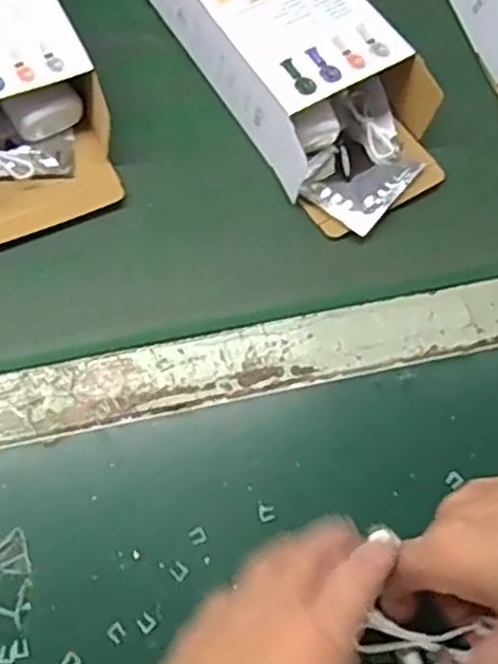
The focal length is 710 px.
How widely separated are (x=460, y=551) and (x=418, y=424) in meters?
0.12

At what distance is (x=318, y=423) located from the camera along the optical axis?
0.40 m

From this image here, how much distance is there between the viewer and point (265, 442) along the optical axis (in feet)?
1.27

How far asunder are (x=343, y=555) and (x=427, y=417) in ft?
0.41

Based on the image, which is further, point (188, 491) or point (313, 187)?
point (313, 187)

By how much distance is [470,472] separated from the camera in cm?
39.3

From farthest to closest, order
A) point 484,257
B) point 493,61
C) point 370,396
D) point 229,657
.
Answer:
1. point 493,61
2. point 484,257
3. point 370,396
4. point 229,657

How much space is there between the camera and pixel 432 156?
0.48 meters

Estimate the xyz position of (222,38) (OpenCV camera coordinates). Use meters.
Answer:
(-0.017, -0.188, 0.452)

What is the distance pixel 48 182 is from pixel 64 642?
0.27m

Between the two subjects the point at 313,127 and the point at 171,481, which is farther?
the point at 313,127

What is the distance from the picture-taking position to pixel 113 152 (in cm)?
45.9

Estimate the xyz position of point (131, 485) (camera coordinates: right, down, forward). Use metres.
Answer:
(-0.061, 0.079, 0.370)

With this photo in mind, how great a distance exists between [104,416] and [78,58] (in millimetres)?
219

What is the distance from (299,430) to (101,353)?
11.9 centimetres

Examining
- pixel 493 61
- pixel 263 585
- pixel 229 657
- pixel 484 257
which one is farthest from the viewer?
pixel 493 61

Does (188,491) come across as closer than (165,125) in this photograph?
Yes

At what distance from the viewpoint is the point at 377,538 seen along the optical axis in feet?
1.07

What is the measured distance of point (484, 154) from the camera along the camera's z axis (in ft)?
1.60

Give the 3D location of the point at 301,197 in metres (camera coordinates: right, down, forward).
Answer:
(0.034, -0.087, 0.460)

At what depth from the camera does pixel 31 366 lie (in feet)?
1.30

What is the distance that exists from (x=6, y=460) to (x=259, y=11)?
1.035 feet

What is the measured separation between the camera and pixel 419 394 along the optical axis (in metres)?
0.41
